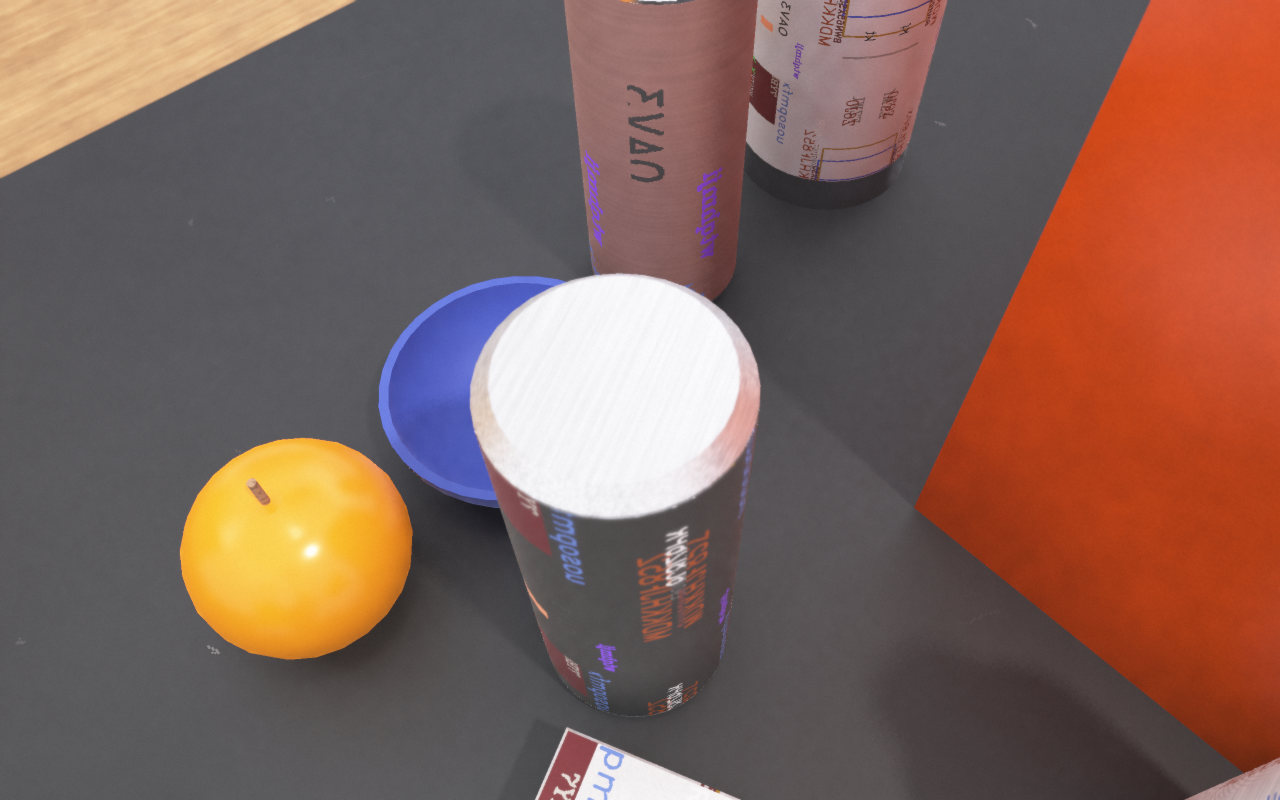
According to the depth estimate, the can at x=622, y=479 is 6.4 in from the camera.
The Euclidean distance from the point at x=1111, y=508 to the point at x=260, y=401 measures 10.4 in.
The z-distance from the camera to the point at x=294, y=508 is 9.8 in.
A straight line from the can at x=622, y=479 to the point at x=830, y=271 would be 8.6 in long.
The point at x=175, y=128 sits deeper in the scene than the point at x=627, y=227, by 4.0 in.
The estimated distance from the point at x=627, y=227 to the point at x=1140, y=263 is 6.4 in.
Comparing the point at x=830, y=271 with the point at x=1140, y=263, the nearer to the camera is the point at x=1140, y=263.
